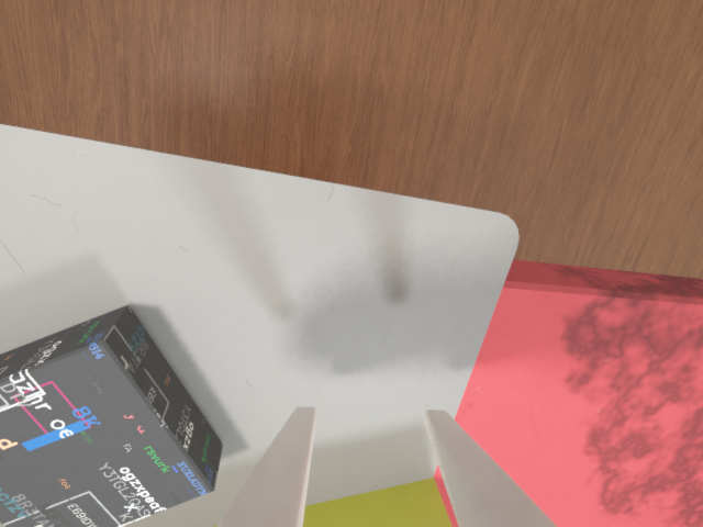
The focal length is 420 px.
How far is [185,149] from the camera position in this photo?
96.0 cm

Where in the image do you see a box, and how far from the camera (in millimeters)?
(98,429), 127 millimeters

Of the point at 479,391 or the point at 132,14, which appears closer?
the point at 479,391

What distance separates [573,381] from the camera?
0.586 feet

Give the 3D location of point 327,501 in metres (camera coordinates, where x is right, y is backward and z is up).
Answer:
(-0.010, -0.184, -0.103)

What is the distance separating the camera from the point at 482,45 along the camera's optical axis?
3.165 ft

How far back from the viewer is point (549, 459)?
19.5 centimetres

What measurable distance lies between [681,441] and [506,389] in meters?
0.105

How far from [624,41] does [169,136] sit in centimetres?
108.3

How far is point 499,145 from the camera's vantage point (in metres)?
1.060

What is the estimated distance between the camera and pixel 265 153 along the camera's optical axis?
0.987 m

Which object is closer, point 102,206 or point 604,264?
point 102,206

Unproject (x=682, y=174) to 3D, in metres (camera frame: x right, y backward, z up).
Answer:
(0.910, -1.164, 0.246)

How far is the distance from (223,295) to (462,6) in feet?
3.334

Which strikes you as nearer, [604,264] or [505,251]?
[505,251]

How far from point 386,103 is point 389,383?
922 millimetres

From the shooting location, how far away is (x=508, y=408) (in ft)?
0.588

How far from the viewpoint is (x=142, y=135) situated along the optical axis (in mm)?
936
